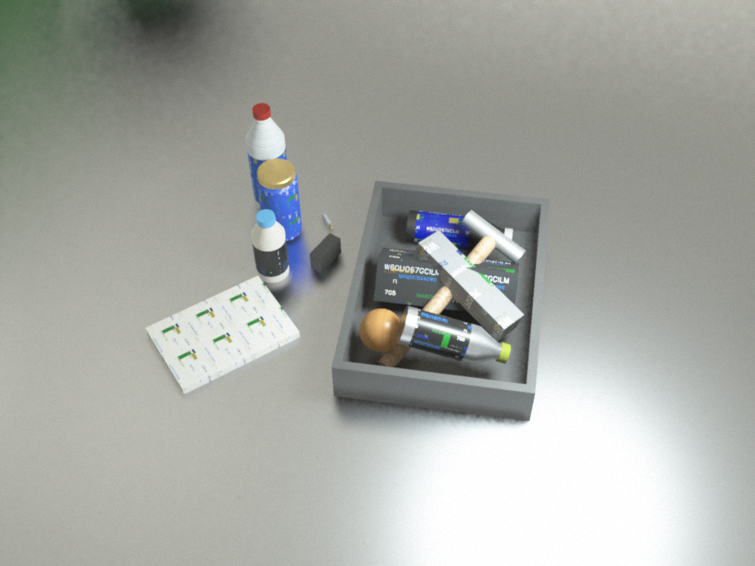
Question: Is the spot at pixel x=168, y=17 in front of the box seen at x=470, y=286, as seen from the camera? (yes/no)
Answer: no

Question: Is the ball seen at x=380, y=330 in front of the spot at pixel x=18, y=142, as seen from the camera? (yes/no)
Answer: yes

Question: What's the z-distance of the bottle seen at x=449, y=337 from the camera? Give it in metres.
Answer: approximately 1.47 meters

Question: Is it the spot at pixel x=590, y=502 or the jar seen at x=280, y=194 that's closer to the camera?
Answer: the spot at pixel x=590, y=502

Question: Estimate the true distance between the jar seen at x=280, y=194 and the bottle seen at x=449, y=337. Give it in metres.
Answer: approximately 0.39 meters

Question: What's the distance from my viewpoint to the spot at pixel x=268, y=203? Give it in metres.
Answer: approximately 1.68 meters

Question: What depth does the camera see the spot at pixel x=113, y=211 at? Give it in metres.
Answer: approximately 1.80 meters

